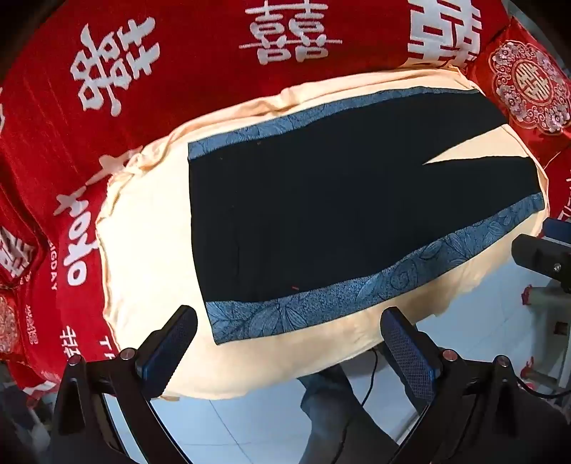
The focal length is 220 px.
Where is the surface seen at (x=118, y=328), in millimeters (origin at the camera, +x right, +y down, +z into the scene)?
(-336, 170, 317)

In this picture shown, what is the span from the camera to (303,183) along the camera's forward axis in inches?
13.19

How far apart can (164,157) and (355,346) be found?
515mm

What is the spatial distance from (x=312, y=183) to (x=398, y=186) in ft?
0.464

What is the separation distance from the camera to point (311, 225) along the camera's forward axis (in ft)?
1.036

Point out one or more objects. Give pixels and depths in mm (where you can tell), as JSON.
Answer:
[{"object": "cream cloth", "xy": [150, 250], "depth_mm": 346}, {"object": "red embroidered cushion", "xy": [527, 93]}, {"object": "pale tiled floor", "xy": [249, 428], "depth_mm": 755}, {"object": "red blanket", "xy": [142, 71]}]

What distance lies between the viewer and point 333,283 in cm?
29.4

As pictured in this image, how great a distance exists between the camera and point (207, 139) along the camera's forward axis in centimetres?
37.5

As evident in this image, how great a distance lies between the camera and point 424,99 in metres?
0.344

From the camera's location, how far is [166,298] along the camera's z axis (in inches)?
12.85

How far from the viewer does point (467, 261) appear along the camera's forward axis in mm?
300

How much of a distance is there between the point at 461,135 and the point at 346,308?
43.7 centimetres

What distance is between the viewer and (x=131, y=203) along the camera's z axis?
0.374 m

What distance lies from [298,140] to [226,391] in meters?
0.453

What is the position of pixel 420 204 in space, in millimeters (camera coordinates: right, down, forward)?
(211, -61, 303)
